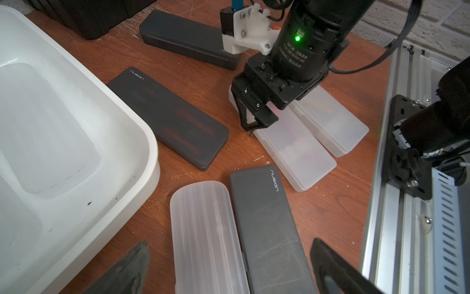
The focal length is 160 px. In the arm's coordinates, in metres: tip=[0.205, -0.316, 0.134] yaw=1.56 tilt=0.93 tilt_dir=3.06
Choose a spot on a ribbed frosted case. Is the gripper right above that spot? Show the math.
Ribbed frosted case: pixel (203, 237)
Going straight down, the gripper lands at: (222, 241)
Offset right in the picture ≈ -0.023 m
Offset up in the picture ≈ 0.005 m
Picture right, in the arm's axes = (cos(yaw), sin(yaw)) = (cos(1.56), sin(1.56)) = (0.011, 1.000)
Picture up, in the arm's axes = (-sin(yaw), cos(yaw)) = (-1.000, 0.011)
Move = offset right × picture right + offset up × picture up = -0.023 × (0.011, 1.000) + 0.005 × (-1.000, 0.011) = (-0.005, -0.023) m
New position = tip + move = (0.205, -0.316) + (-0.005, -0.023) = (0.200, -0.339) m
Length of the move = √((-0.005)² + (-0.023)²) = 0.024 m
Lined up (within 0.02 m)? 0.024 ≥ 0.02, so no
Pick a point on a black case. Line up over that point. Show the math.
Black case: pixel (269, 229)
Going straight down, the gripper lands at: (222, 241)
Offset right in the picture ≈ 0.055 m
Offset up in the picture ≈ 0.013 m
Picture right, in the arm's axes = (cos(yaw), sin(yaw)) = (cos(1.56), sin(1.56)) = (0.011, 1.000)
Picture up, in the arm's axes = (-sin(yaw), cos(yaw)) = (-1.000, 0.011)
Move = offset right × picture right + offset up × picture up = 0.055 × (0.011, 1.000) + 0.013 × (-1.000, 0.011) = (-0.012, 0.055) m
New position = tip + move = (0.205, -0.316) + (-0.012, 0.055) = (0.193, -0.261) m
Length of the move = √((-0.012)² + 0.055²) = 0.056 m
Lined up before moving (within 0.02 m)? 0.056 ≥ 0.02, so no
